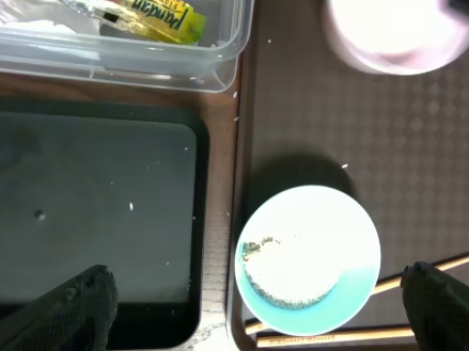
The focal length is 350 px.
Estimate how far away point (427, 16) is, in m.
0.305
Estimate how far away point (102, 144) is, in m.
0.292
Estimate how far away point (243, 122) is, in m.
0.312
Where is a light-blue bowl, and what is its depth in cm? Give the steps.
Location: (316, 206)
Edges: (235, 260), (379, 260)
Size in the image = 379 − 235 = 144 px
Physical size ≈ 11.9 cm
Distance from the camera = focal length × physical size ÷ size in the image = 350 × 11.9 ÷ 144 = 28.9 cm
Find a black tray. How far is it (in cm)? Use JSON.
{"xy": [9, 130], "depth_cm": 28.0}
